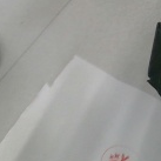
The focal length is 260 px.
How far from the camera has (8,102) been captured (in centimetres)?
16.2

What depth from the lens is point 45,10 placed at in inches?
8.04

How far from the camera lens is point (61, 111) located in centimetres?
16.3

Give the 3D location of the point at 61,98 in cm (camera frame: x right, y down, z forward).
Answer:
(-1.3, 1.1, 16.7)

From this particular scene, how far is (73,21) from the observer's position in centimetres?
20.0

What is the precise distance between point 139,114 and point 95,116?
0.028m

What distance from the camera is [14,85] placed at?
0.553ft

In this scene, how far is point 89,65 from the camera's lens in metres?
0.182

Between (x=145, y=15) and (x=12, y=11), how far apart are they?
10.8 centimetres

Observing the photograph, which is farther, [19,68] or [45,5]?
[45,5]

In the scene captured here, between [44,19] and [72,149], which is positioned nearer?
[72,149]

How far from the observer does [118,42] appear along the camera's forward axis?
19.4 cm

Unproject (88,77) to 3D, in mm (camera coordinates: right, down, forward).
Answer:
(5, -3, 177)

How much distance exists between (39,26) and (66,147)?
0.095m

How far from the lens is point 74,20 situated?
0.661ft

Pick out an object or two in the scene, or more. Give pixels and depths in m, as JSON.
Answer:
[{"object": "paper slip", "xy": [87, 152], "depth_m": 0.152}]

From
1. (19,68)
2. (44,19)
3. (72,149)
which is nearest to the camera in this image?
(72,149)
